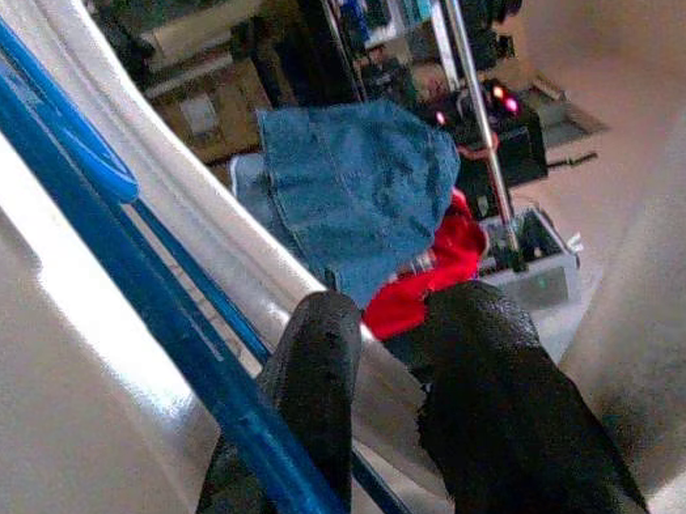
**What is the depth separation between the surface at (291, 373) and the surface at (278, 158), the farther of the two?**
86.1 cm

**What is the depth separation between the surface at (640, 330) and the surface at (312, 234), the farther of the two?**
80.1 cm

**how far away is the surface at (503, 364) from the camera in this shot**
6.8 cm

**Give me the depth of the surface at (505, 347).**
7.0 cm

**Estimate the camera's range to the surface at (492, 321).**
7.3 cm

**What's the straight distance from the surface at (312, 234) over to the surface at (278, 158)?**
16.4 cm

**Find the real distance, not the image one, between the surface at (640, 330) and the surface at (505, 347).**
1.7 cm

